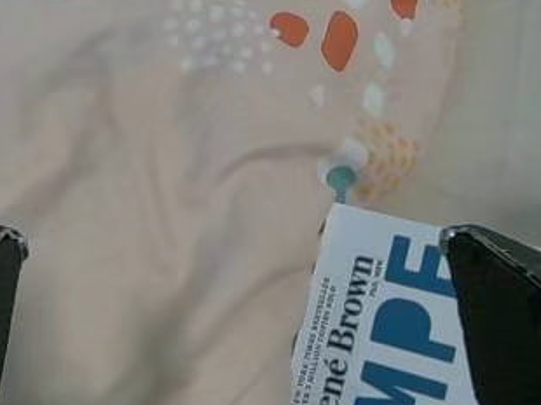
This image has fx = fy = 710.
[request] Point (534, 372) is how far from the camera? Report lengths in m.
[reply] 0.089 meters
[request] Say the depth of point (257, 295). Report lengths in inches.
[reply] 12.8 inches
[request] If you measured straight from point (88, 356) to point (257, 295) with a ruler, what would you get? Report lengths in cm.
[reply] 8.1 centimeters
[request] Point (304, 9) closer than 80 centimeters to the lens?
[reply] Yes
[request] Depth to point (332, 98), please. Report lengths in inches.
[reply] 14.9 inches
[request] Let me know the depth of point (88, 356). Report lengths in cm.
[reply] 28.9 centimeters
